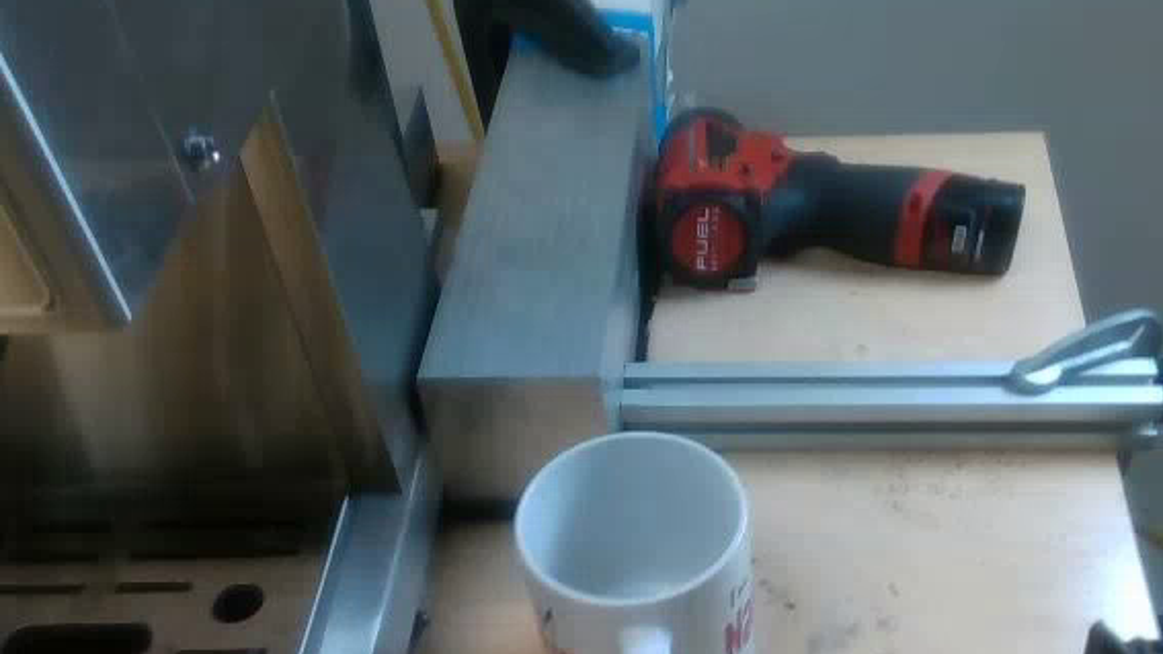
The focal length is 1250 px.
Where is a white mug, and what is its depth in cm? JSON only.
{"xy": [636, 523], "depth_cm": 48.6}
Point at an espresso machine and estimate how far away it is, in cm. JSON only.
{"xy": [220, 283], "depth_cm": 44.0}
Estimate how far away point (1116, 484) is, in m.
0.553
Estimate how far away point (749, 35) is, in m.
1.353
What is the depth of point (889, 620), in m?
0.511
